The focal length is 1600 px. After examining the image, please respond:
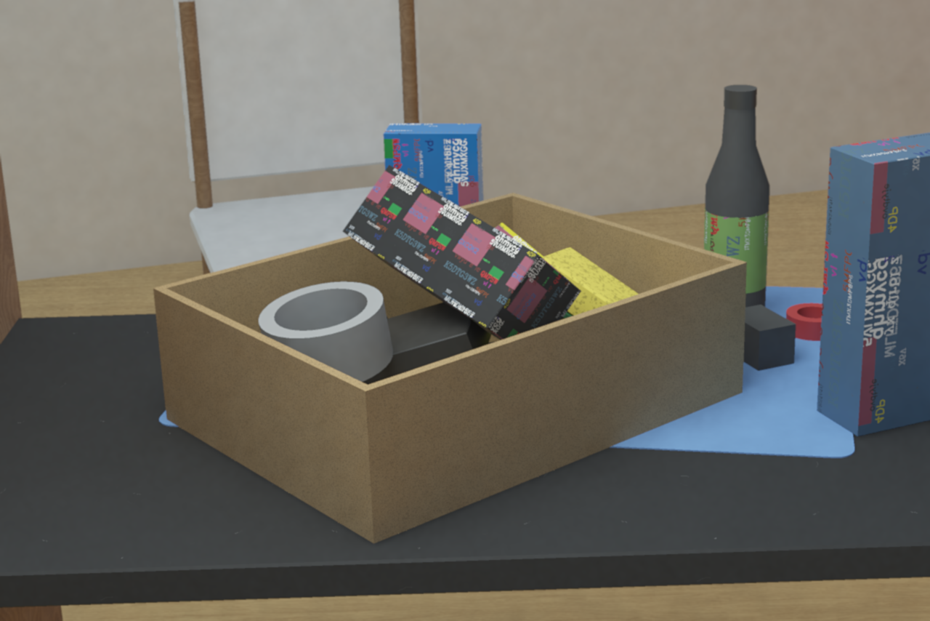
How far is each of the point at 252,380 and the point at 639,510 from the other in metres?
0.314

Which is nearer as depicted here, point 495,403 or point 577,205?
point 495,403

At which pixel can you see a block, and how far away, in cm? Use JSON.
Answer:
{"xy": [768, 339], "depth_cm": 143.0}

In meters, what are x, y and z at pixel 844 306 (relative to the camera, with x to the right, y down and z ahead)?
(0.306, -0.003, 1.288)

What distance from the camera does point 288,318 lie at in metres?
1.305

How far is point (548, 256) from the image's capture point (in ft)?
4.517

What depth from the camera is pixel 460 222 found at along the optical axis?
1312mm

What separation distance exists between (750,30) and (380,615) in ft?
7.700

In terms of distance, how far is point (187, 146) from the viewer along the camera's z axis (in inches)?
109.23

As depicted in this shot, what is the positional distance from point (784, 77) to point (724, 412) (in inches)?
121.03

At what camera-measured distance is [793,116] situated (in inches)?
170.18

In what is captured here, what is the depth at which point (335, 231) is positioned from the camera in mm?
2652

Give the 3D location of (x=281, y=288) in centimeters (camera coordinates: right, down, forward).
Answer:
(-16.2, -2.0, 140.9)

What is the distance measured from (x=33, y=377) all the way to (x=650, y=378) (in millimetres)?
577

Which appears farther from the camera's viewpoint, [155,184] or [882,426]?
[155,184]

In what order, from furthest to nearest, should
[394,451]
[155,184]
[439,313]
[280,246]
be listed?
[155,184] → [280,246] → [439,313] → [394,451]

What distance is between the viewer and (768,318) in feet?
4.769

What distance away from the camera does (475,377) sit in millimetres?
1180
